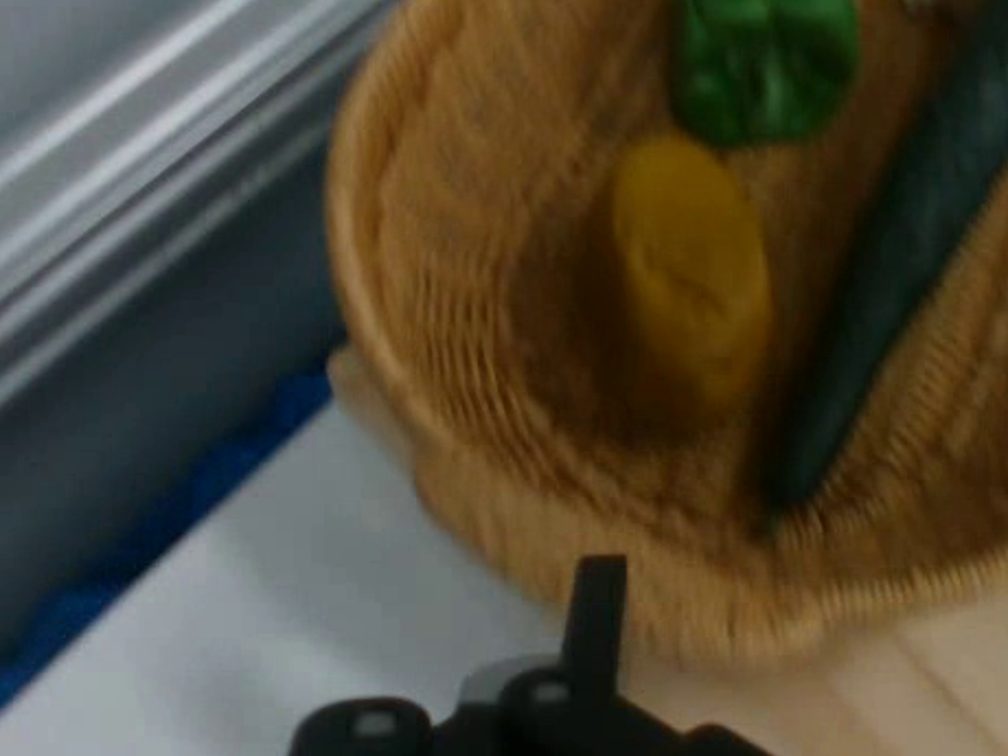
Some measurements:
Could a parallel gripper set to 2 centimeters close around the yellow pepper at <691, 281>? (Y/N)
N.
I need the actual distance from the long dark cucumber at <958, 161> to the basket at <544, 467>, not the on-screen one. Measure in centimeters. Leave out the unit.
16.2
